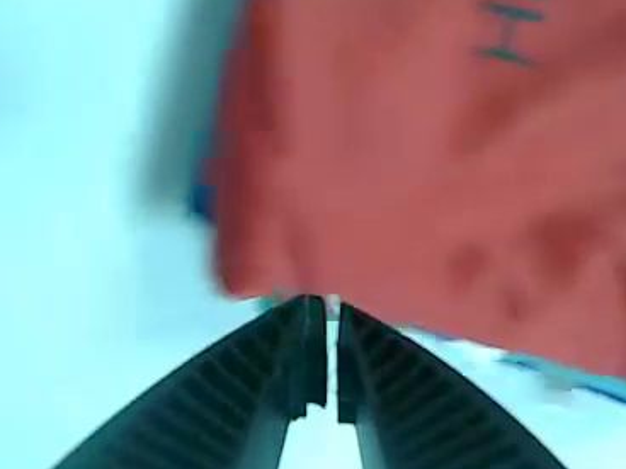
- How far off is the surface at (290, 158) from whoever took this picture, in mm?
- 196 millimeters
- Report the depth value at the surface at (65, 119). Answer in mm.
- 235 millimeters
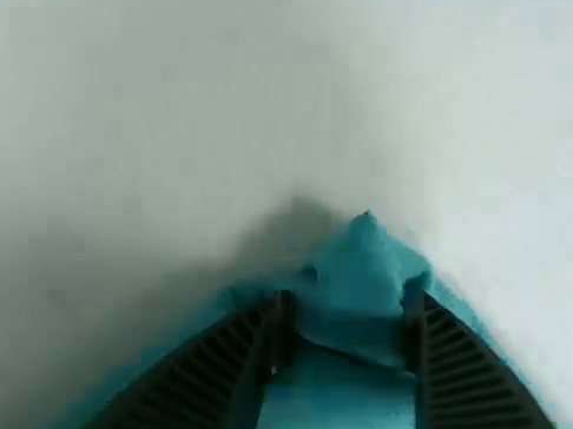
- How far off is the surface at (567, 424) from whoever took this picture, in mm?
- 146 millimeters
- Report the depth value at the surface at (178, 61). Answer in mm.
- 137 millimeters
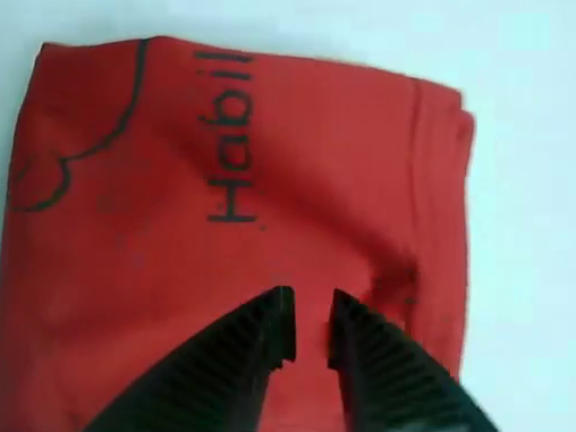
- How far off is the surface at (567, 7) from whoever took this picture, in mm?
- 252 millimeters
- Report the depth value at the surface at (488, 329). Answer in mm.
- 244 millimeters
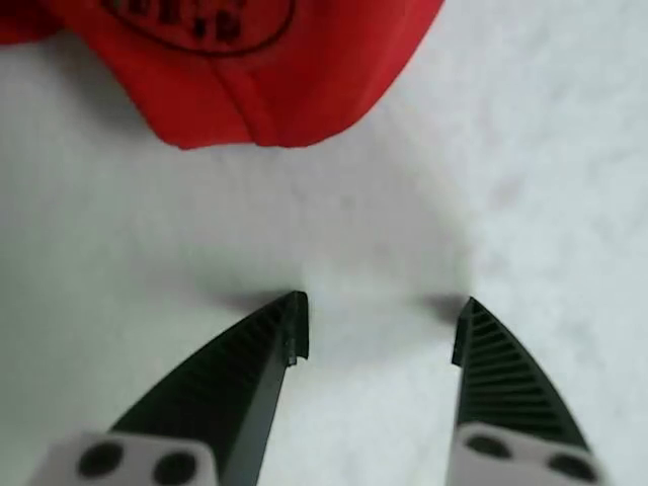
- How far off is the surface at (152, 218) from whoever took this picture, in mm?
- 112 millimeters
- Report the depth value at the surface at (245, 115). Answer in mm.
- 101 millimeters
